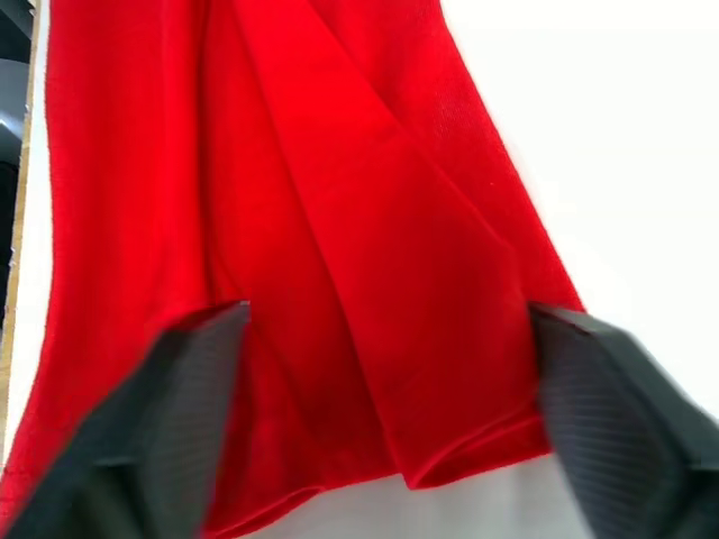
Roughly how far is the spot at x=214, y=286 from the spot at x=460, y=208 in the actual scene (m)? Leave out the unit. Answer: 0.062
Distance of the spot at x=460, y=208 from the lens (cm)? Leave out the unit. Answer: 10.0
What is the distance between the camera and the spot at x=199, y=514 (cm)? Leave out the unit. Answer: 7.1
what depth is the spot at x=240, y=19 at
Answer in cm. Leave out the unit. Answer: 13.6
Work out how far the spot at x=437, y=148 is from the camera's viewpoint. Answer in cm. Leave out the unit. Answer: 11.4
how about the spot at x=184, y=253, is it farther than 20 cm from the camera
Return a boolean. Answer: false
